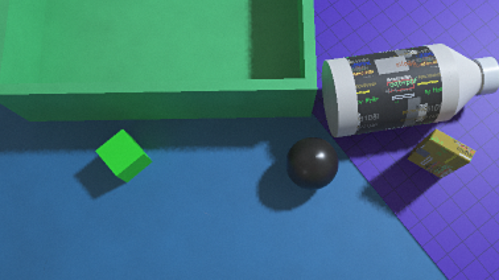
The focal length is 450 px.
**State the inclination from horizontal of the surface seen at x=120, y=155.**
0°

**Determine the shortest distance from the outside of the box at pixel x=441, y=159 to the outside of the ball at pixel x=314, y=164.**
62 millimetres

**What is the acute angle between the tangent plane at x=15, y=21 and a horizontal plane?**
90°

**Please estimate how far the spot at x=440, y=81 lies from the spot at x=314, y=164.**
112 millimetres

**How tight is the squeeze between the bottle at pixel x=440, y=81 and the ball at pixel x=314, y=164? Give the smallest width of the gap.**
7 millimetres

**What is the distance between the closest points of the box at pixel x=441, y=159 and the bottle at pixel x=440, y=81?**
13 millimetres

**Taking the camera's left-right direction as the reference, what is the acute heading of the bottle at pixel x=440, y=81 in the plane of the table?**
8°

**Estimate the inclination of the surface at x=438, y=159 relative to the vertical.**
0°

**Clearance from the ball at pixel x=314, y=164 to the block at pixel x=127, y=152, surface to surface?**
114 millimetres

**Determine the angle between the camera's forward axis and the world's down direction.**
17°

